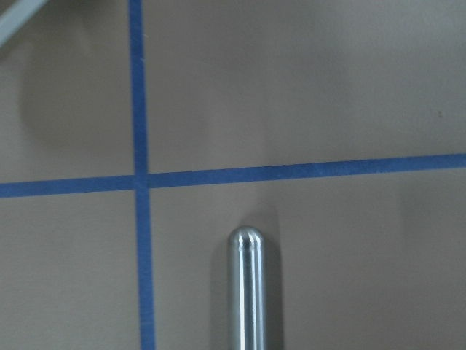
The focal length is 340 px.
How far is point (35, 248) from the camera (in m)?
0.226
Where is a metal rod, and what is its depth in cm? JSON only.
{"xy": [246, 240], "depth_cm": 21.0}
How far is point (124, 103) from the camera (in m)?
0.231
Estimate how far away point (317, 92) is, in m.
0.231
